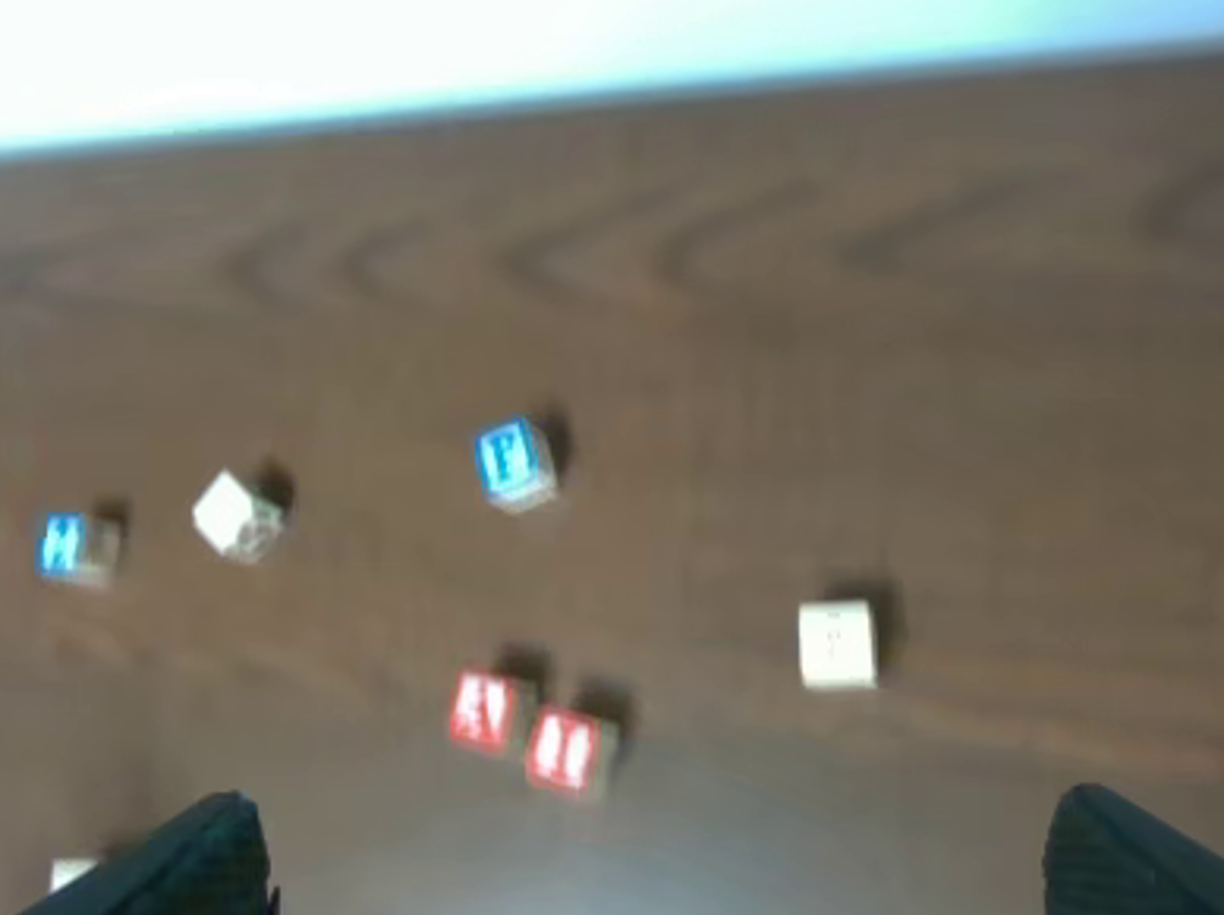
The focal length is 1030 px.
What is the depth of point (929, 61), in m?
0.561
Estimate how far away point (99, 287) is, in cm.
68.8
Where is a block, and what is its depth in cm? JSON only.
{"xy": [835, 624], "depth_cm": 44.8}
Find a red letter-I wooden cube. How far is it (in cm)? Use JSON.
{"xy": [571, 753], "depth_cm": 46.9}
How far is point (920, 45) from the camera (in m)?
0.555
